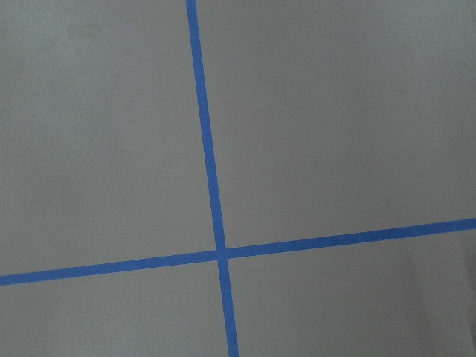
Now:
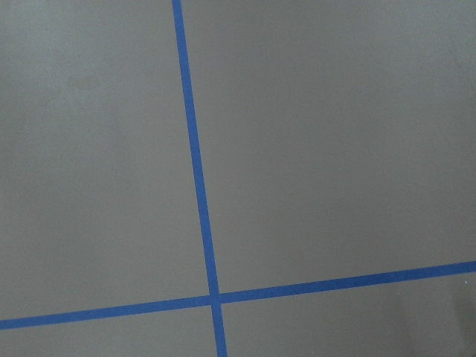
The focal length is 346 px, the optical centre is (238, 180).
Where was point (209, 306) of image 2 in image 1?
[215, 261]
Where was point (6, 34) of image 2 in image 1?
out of view
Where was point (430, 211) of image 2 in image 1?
[443, 166]
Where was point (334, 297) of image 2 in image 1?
[344, 253]
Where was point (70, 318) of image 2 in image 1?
[70, 274]
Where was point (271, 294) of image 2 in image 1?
[280, 249]
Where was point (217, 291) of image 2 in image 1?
[224, 247]
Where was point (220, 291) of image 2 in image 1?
[227, 247]
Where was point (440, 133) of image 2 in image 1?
[456, 87]
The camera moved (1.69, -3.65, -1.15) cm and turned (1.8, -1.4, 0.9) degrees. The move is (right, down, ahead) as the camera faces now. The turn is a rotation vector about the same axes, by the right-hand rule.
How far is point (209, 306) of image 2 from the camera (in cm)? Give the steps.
In image 1: (215, 261)
Lens distortion: small
Corrected for the turn = (215, 261) rotated by (-1.8, 1.4, -0.9) degrees = (225, 273)
Parallax in y = 273 - 306 = -33 px
Pixels from centre = 273 - 180 = 93 px
Depth = (focal length · move down - pixels from centre · move ahead) / parallax = (346 · (-3.65) - 93 · (-1.15)) / (-33) = (-1262.9 - (-106.95)) / (-33) = -1155.95 / (-33) = 35.0 cm
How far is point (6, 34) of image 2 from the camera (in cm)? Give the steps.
In image 1: out of view, so can't triangulate
Estimated depth ≈ 40.6 cm
